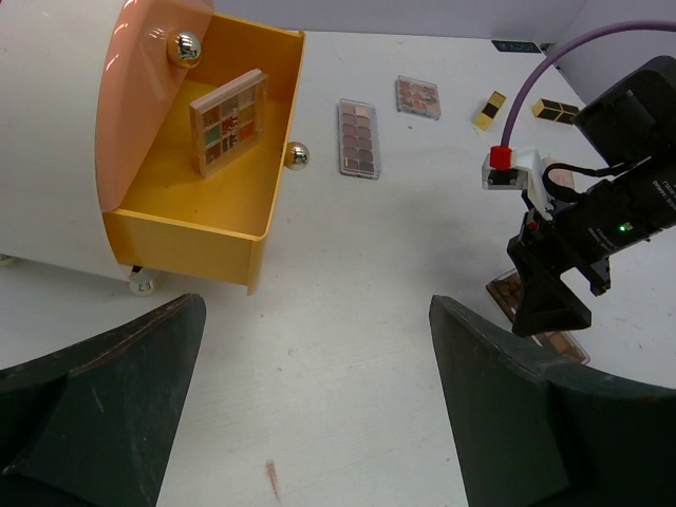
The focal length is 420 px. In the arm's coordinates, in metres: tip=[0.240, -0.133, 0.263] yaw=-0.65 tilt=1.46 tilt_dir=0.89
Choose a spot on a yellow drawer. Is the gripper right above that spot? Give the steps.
Yellow drawer: pixel (163, 229)
Spot straight below the gripper: (249, 430)
Error right in the picture ~ -0.076 m
Error up in the picture ~ 0.080 m
Picture right, in the arm's axes = (cos(yaw), sin(yaw)) = (cos(-0.65), sin(-0.65)) = (0.796, -0.605)
Picture up, in the arm's axes = (-sin(yaw), cos(yaw)) = (0.605, 0.796)
Move = error right * picture right + error up * picture up = -0.076 * (0.796, -0.605) + 0.080 * (0.605, 0.796) = (-0.012, 0.110) m
Goal = tip + move = (0.240, -0.133) + (-0.012, 0.110) = (0.228, -0.023) m
Distance to move = sqrt((-0.012)**2 + 0.110**2) = 0.111 m
Lined up (within 0.02 m)? 0.111 >= 0.02, so no
